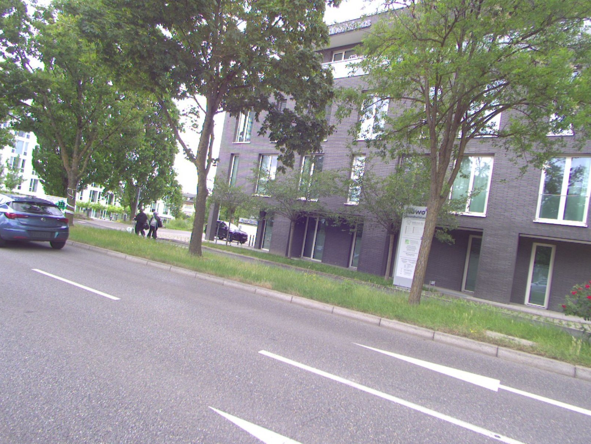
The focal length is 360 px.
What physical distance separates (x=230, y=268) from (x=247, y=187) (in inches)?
586

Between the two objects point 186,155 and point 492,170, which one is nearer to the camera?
point 186,155

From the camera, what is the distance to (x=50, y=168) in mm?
29612

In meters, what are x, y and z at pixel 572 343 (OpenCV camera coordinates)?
(4.87, 2.05, 6.28)

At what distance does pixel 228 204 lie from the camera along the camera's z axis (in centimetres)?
2147

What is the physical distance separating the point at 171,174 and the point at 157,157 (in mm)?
4190

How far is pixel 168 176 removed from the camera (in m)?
36.7

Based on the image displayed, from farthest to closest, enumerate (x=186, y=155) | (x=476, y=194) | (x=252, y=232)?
(x=252, y=232), (x=476, y=194), (x=186, y=155)

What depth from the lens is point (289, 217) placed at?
1798cm

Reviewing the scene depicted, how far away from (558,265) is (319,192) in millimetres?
10780

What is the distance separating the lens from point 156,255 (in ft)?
37.8

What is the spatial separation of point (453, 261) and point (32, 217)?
1685cm

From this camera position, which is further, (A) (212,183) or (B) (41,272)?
(A) (212,183)

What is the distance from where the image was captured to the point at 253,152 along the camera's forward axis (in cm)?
2470

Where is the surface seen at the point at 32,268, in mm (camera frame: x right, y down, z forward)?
(-5641, 961, 7892)

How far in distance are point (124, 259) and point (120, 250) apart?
964 millimetres

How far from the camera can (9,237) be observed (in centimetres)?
968

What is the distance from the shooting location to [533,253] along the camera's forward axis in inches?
631

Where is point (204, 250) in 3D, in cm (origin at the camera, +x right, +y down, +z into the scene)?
(-399, 122, 1599)

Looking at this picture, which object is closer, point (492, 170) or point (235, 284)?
point (235, 284)

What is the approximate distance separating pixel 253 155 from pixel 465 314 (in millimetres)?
18980

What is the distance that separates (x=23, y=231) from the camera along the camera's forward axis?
31.9ft

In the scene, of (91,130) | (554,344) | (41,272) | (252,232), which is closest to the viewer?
(554,344)
